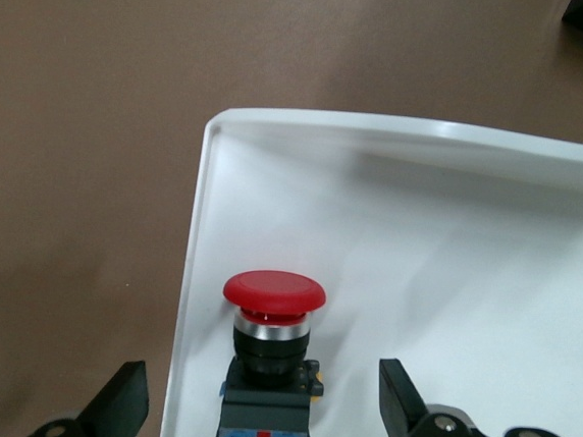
What's the distance to the spot at pixel (558,71) from the camera position?
A: 8.5 inches
B: 4.2 inches
C: 12.2 inches
D: 6.0 inches
C
Please compare the button seen at (269,370) and the spot at pixel (243,192) and say which is nearer to the camera.
A: the spot at pixel (243,192)
B: the button seen at (269,370)
B
Estimate depth: the spot at pixel (340,199).
A: 5.0 inches
B: 8.3 inches
C: 1.8 inches
D: 3.0 inches
B
Does the spot at pixel (330,149) lie beyond 20 inches of the camera?
A: Yes
B: No
B
